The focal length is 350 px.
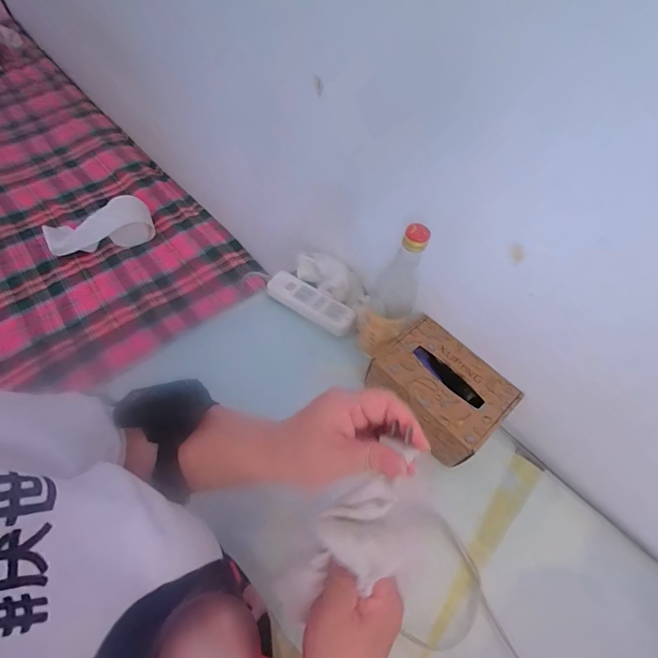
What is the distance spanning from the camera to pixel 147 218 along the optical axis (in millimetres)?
959

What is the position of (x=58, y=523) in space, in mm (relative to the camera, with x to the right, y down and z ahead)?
(-146, 105, 191)

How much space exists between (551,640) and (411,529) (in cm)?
18.6

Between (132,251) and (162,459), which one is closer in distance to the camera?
(162,459)

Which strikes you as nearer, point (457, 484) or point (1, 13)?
point (457, 484)

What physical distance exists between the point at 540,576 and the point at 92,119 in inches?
69.39

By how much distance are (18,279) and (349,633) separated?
1110 mm

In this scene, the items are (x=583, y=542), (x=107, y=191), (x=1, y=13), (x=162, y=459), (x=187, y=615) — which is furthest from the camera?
(x=1, y=13)

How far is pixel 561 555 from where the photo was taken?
457 mm

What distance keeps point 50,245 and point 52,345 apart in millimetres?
300

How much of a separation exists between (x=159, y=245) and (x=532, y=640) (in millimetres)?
1113

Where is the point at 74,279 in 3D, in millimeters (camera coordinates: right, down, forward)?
(-671, -129, 930)

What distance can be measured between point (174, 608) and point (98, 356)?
0.792 meters

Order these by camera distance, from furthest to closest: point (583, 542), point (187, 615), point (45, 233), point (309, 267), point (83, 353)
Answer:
point (45, 233) → point (83, 353) → point (309, 267) → point (583, 542) → point (187, 615)

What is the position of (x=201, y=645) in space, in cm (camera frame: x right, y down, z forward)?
(-8.1, 20.1, 22.4)

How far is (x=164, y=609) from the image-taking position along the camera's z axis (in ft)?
0.715

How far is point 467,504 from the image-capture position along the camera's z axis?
0.499 metres

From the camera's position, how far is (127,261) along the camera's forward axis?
969 millimetres

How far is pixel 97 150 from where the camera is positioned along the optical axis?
47.54 inches

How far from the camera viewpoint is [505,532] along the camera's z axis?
1.582 feet

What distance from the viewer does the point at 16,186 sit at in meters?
1.131

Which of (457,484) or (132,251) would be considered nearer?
(457,484)

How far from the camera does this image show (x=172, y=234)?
40.31 inches
